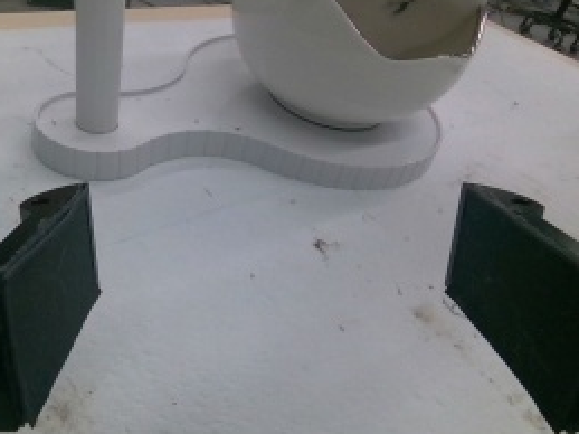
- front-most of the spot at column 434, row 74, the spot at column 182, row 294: spot at column 182, row 294
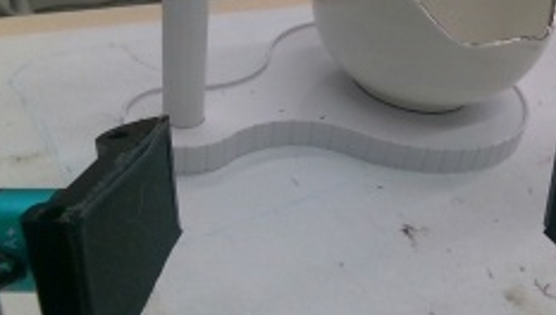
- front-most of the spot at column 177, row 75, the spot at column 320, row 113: spot at column 177, row 75
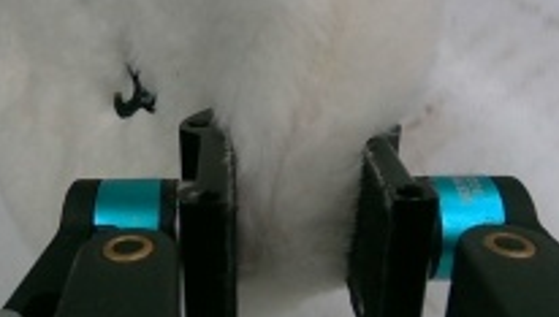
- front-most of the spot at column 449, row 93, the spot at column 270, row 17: spot at column 270, row 17
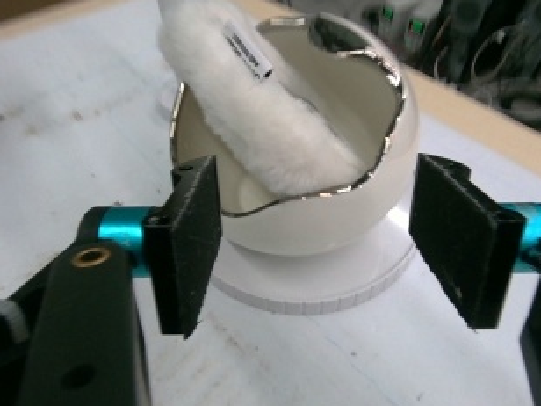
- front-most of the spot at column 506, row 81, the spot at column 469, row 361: spot at column 469, row 361
